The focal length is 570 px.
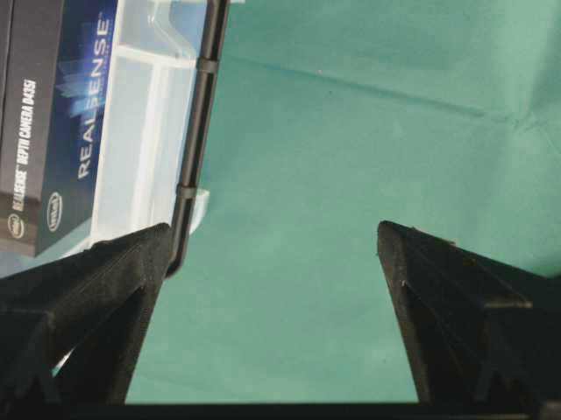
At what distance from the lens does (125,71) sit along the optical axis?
0.192 meters

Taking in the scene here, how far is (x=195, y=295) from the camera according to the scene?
1.329ft

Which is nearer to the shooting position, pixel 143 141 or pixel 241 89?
pixel 143 141

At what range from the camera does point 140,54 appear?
0.190 m

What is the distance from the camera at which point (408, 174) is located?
0.359 m

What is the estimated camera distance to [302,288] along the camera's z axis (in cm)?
39.3

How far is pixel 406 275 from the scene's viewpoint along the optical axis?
0.133m

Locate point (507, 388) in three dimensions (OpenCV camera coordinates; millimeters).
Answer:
(35, 26, 87)

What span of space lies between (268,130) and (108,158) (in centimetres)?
17.2

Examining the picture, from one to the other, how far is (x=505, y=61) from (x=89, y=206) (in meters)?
0.253

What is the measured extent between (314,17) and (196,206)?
134 mm

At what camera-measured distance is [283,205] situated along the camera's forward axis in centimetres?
37.6

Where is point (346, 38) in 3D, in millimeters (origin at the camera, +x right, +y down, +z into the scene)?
(41, -107, 339)

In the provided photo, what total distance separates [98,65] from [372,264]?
0.211m

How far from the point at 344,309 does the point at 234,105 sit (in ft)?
0.514

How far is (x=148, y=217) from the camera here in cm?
21.4

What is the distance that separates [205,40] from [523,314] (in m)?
0.198

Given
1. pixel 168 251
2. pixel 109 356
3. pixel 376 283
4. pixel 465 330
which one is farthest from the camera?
pixel 376 283

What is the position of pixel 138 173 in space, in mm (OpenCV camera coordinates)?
(-49, -16, 204)

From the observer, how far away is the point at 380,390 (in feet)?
1.344

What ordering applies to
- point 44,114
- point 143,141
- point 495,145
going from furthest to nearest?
point 495,145 > point 44,114 > point 143,141

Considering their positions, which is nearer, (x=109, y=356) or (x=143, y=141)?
(x=109, y=356)
